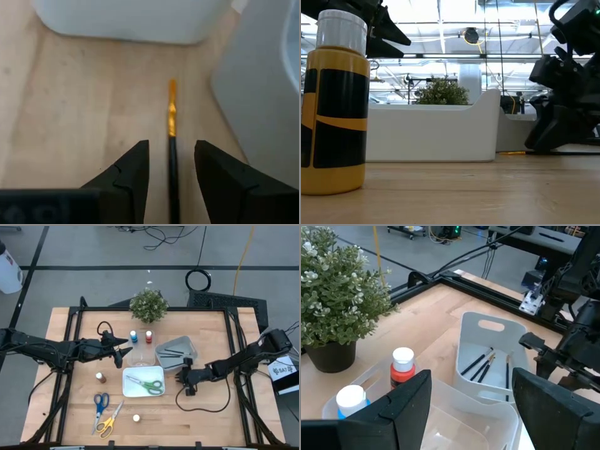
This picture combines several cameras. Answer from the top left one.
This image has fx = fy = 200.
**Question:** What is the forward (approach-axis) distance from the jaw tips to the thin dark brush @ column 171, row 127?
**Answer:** 0.4 in

